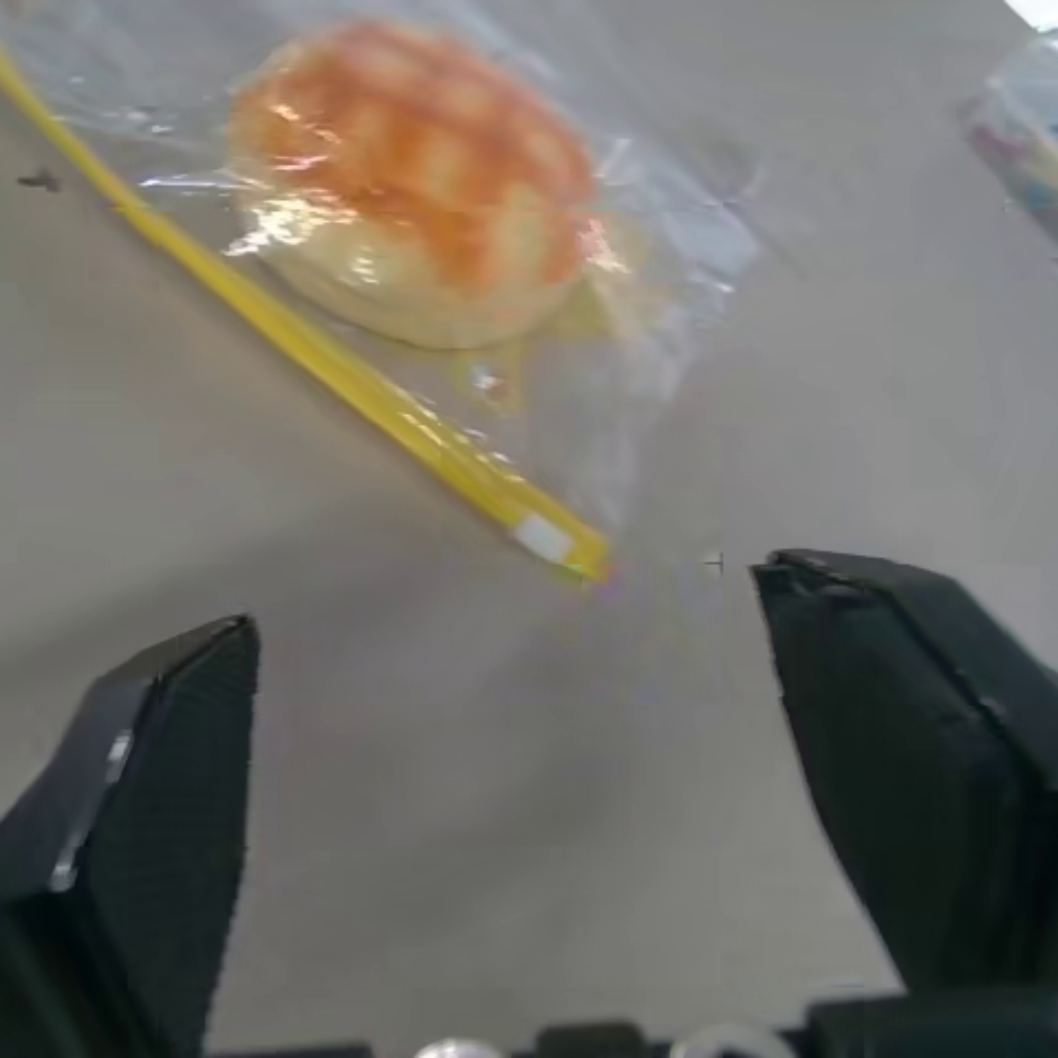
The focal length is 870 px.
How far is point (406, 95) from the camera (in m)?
0.195
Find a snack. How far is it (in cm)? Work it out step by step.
Location: (413, 188)
Edge pixels: (250, 79), (569, 292)
Span in the image = √((569 − 250)² + (292 − 79)²) = 384 px
Physical span ≈ 8.7 cm
Distance = focal length × physical span ÷ span in the image = 870 × 8.7 ÷ 384 = 19.7 cm
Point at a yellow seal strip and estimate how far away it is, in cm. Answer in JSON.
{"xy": [536, 519], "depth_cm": 18.7}
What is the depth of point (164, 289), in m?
0.177
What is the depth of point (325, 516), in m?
0.168
